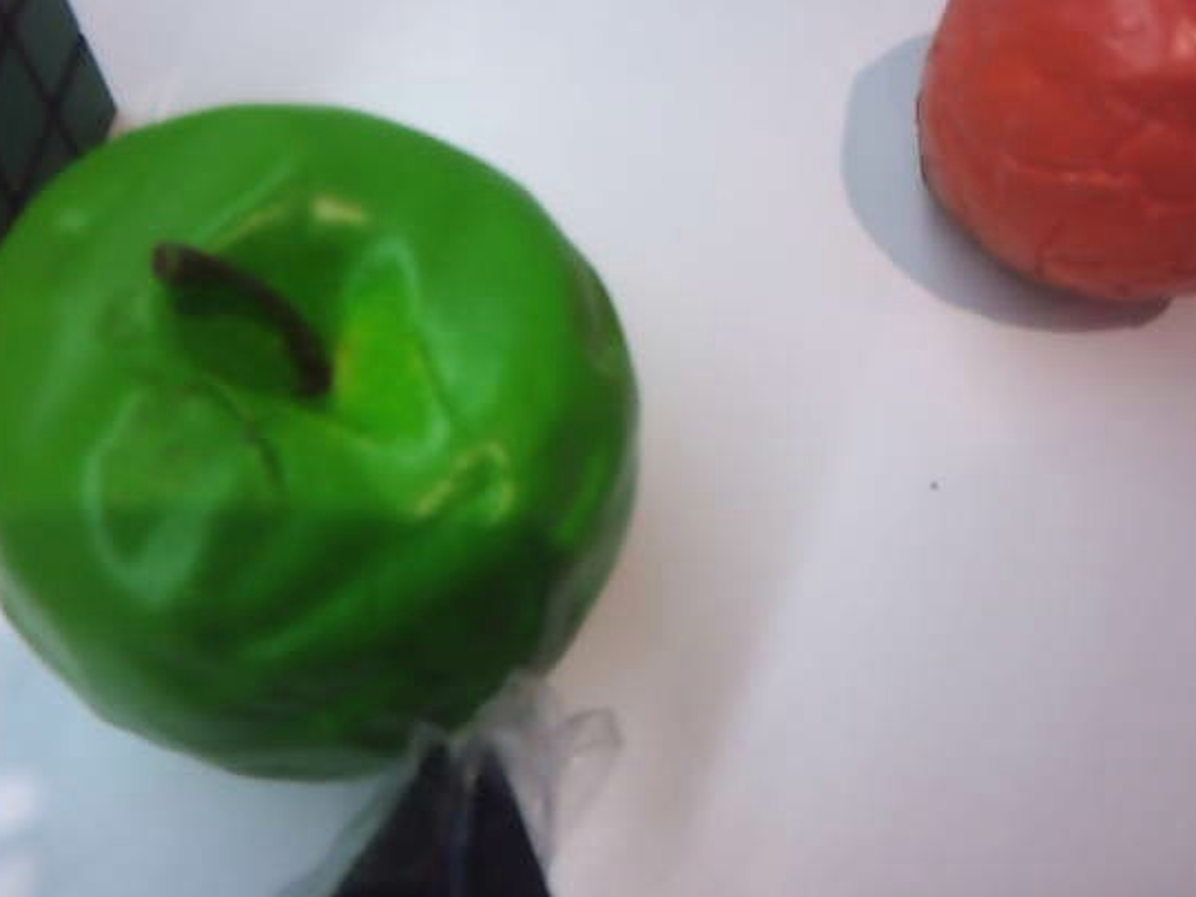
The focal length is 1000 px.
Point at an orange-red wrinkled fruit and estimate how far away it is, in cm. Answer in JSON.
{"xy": [1095, 76], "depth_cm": 14.5}
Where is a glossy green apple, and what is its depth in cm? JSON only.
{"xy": [295, 432], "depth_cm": 9.7}
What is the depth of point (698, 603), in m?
0.164
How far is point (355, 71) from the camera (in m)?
0.203
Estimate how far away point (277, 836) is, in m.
0.144
